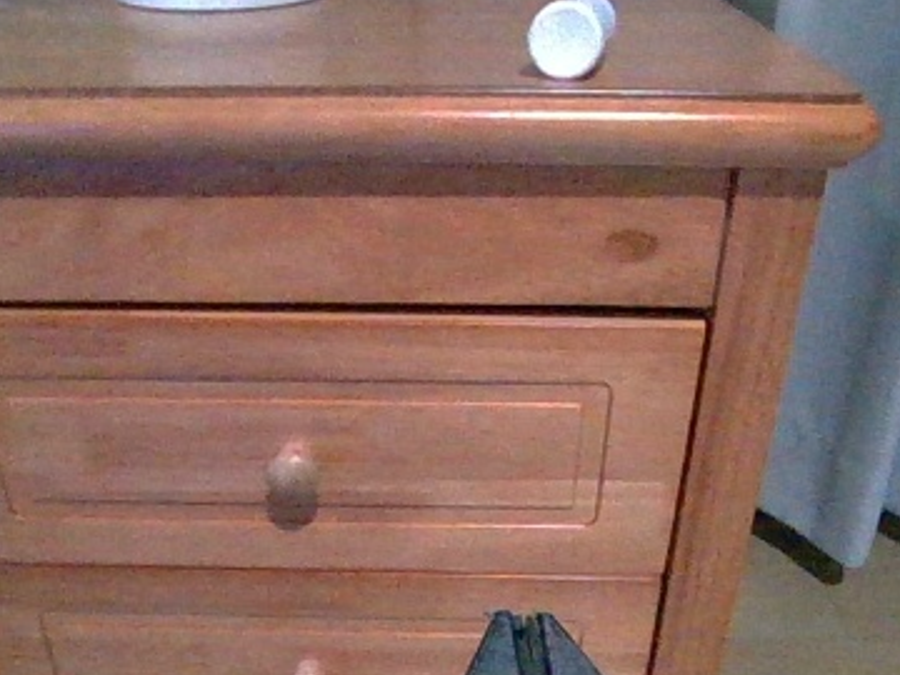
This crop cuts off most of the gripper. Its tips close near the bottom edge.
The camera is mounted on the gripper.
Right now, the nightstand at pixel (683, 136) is 13.3 in from the gripper tips.
